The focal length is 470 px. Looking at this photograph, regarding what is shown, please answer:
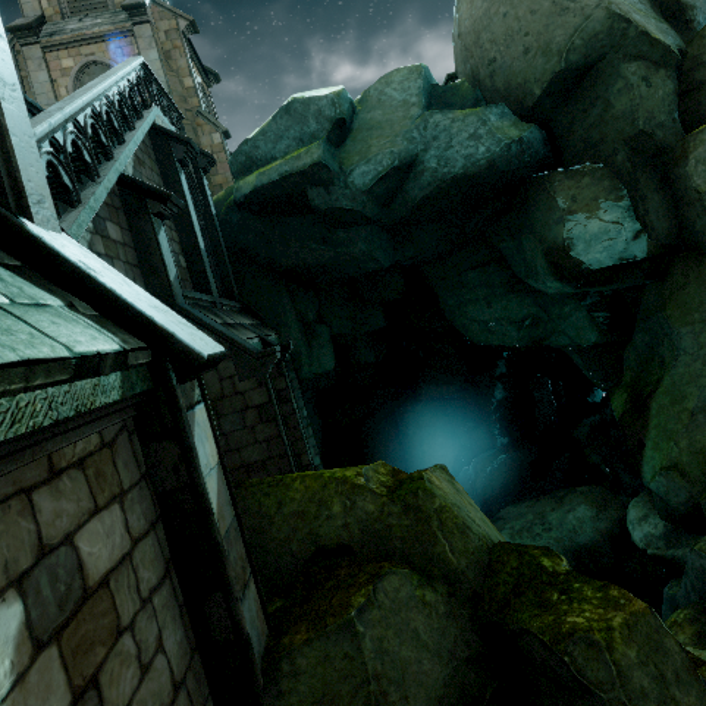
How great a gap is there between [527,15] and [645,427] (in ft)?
33.1

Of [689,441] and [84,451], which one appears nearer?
[84,451]

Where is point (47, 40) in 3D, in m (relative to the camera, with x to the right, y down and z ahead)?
(-11.70, -12.10, 17.86)

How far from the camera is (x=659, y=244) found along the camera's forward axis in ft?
34.6

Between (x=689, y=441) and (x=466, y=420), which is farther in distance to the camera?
(x=466, y=420)

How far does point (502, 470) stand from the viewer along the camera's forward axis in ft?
81.8

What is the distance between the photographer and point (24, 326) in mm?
2505

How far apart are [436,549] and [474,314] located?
1312cm

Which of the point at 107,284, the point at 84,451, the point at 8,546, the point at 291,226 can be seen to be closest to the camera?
the point at 8,546

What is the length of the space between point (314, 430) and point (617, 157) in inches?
513

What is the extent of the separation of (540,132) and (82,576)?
12712 millimetres

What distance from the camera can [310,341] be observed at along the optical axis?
16767 millimetres

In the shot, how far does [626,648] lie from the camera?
3.84 meters

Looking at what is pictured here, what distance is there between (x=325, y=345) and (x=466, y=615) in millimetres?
12870

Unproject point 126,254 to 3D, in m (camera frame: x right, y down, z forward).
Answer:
(-3.80, -1.71, 8.13)

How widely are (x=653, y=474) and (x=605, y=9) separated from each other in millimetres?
10336

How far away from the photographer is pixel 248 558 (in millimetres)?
4369

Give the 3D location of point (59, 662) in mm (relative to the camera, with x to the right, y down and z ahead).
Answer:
(-1297, 1364, 2355)

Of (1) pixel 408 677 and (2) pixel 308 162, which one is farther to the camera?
(2) pixel 308 162

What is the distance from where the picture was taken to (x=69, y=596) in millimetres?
2526

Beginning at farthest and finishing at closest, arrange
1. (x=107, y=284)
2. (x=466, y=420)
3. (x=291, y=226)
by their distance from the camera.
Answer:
(x=466, y=420) > (x=291, y=226) > (x=107, y=284)

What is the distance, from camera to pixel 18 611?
7.19 feet

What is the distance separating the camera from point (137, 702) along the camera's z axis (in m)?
2.88
